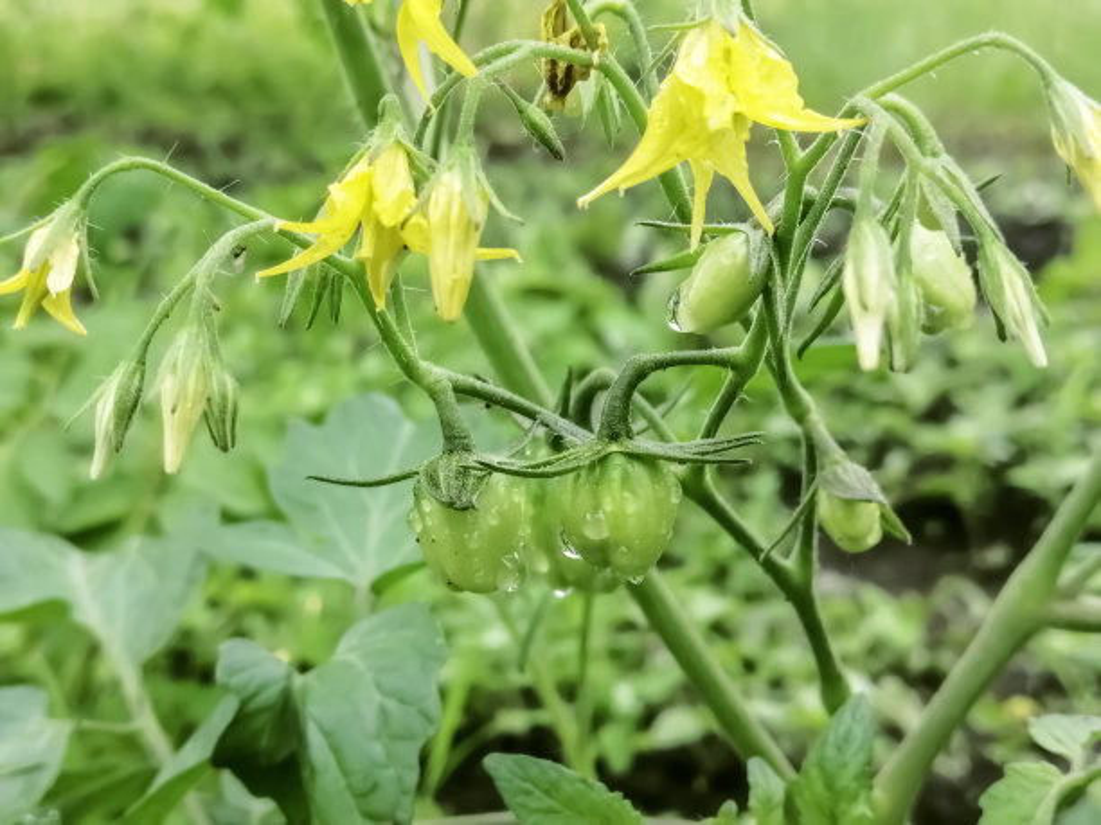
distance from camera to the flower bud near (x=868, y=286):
19 centimeters
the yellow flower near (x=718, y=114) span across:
3 centimeters
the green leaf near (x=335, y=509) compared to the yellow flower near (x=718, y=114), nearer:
the yellow flower
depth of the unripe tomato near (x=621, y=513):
20 centimeters
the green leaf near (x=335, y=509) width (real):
4 centimeters
